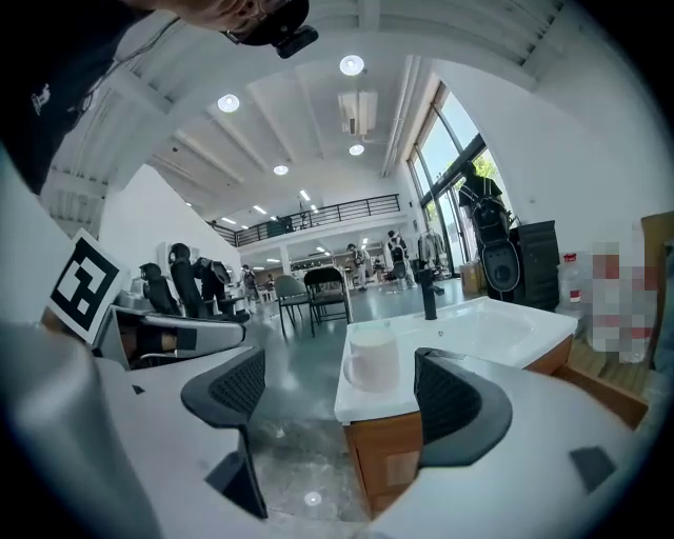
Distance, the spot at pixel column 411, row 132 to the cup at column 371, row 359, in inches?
about 224.2 in
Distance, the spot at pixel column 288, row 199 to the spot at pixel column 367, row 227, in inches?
about 146.8 in
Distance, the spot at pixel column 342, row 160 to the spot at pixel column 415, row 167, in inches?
about 118.4 in
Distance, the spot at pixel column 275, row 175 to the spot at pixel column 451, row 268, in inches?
about 294.2 in
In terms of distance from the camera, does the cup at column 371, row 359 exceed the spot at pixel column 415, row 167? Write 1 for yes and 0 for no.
0
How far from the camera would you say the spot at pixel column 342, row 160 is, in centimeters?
about 591.9 cm
